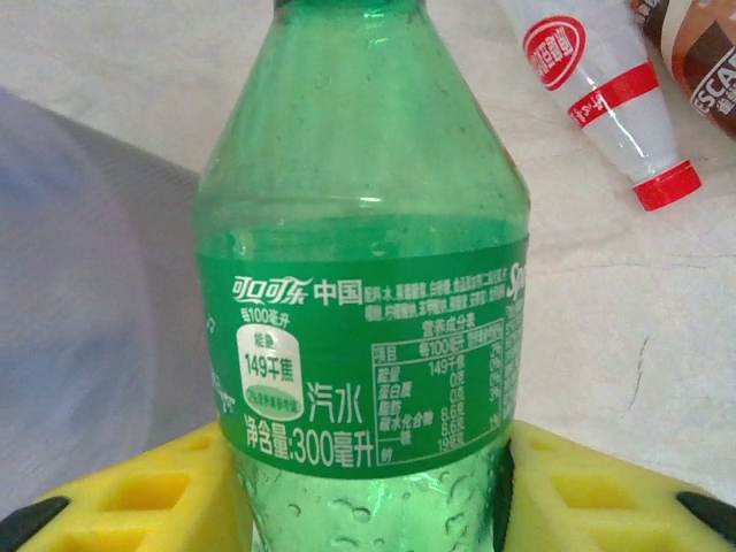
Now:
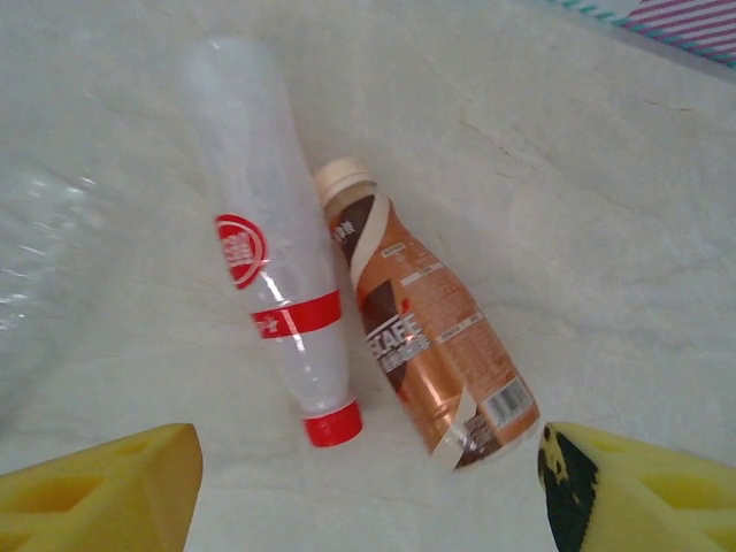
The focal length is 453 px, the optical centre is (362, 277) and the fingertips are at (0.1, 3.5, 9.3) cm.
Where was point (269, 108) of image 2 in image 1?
out of view
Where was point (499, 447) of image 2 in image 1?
out of view
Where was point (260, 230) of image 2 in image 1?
[573, 22]
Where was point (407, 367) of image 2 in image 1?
out of view
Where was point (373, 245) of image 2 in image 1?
[685, 4]
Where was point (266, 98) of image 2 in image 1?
out of view
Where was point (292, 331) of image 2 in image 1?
[615, 105]
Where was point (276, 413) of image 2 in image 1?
[599, 203]
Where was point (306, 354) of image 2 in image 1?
[629, 125]
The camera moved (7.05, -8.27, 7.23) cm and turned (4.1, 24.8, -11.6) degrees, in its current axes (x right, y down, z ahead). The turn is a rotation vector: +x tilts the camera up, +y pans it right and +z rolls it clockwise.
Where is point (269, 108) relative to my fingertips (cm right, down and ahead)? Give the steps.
In image 1: out of view, so can't triangulate
Depth by eye ≈ 21.6 cm
Right of the camera = (x − centre x) × depth / focal length = (269 − 362) × 21.6 / 453 = -4.4 cm
Down from the camera = (y − centre y) × depth / focal length = (108 − 277) × 21.6 / 453 = -8.1 cm
From the fingertips = (right, down, depth) − fingertips = (-4.4, -8.1, 21.6) − (0.1, 3.5, 9.3) = (-4.5, -11.6, 12.3) cm
Between the fingers? no
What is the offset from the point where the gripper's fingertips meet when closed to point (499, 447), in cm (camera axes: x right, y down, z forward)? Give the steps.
In image 1: out of view, so can't triangulate
Depth by eye ≈ 19.2 cm
Right of the camera = (x − centre x) × depth / focal length = (499 − 362) × 19.2 / 453 = 5.8 cm
Down from the camera = (y − centre y) × depth / focal length = (447 − 277) × 19.2 / 453 = 7.2 cm
From the fingertips = (right, down, depth) − fingertips = (5.8, 7.2, 19.2) − (0.1, 3.5, 9.3) = (5.7, 3.7, 9.9) cm
Between the fingers? no
